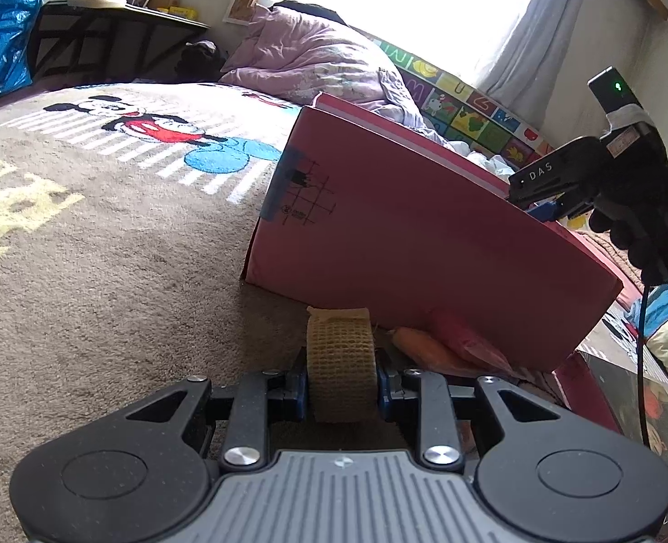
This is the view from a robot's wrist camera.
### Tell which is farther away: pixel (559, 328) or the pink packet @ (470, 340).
Pixel (559, 328)

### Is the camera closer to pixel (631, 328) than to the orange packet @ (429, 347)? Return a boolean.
False

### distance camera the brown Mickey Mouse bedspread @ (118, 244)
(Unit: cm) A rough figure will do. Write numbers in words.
Seventeen centimetres

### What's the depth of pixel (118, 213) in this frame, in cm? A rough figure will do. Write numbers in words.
Nineteen centimetres

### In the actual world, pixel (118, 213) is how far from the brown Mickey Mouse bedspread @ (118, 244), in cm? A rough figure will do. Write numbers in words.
Four centimetres

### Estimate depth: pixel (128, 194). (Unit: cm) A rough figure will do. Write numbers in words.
Twenty-two centimetres

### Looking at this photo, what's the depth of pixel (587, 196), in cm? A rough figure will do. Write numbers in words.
Twenty-two centimetres

